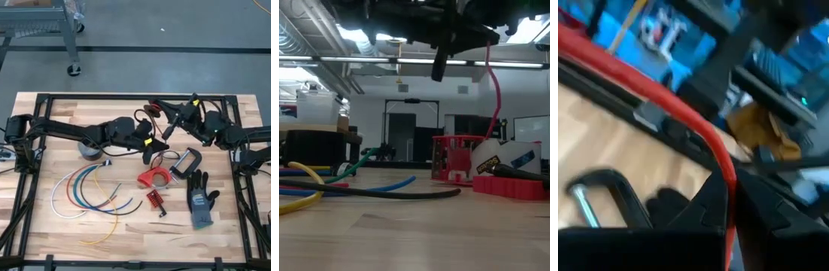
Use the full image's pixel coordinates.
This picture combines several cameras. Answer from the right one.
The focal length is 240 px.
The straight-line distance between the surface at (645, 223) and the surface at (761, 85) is 61.8 cm.
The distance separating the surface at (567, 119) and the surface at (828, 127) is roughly 115.0 cm.
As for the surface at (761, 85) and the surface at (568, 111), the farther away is the surface at (761, 85).
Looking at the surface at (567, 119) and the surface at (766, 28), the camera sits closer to the surface at (766, 28).
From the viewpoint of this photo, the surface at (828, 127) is 115.7 cm away.
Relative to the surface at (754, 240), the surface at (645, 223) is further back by 24.7 cm.
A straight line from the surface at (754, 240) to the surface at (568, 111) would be 40.6 cm long.
